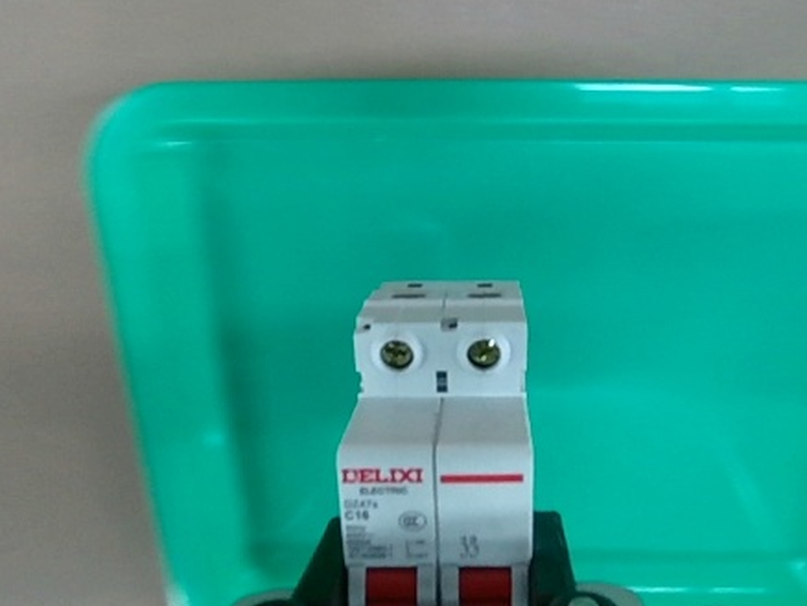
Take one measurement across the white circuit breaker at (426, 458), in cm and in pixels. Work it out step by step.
Real size ≈ 3.6 cm
Endpoints: (338, 457), (531, 461)
Size in the image = √((531 − 338)² + (461 − 457)²) = 193 px
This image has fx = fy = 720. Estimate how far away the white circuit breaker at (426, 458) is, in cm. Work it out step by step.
Distance = focal length × real size ÷ size in the image = 720 × 3.6 ÷ 193 = 13.4 cm
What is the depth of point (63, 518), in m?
0.343
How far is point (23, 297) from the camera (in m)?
0.301
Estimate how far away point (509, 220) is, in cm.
28.0
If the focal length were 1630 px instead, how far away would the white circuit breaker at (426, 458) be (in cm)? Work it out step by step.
Distance = focal length × real size ÷ size in the image = 1630 × 3.6 ÷ 193 = 30.4 cm
